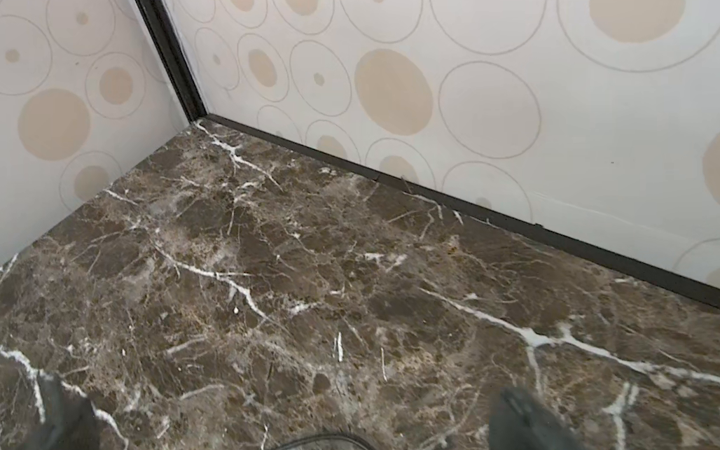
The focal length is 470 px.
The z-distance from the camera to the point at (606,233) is 486 mm.
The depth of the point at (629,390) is 388 mm.
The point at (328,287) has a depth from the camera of 492 mm.
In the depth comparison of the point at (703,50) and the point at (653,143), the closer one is the point at (703,50).
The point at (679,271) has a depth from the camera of 461 mm.
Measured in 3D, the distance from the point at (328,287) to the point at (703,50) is 350 mm.
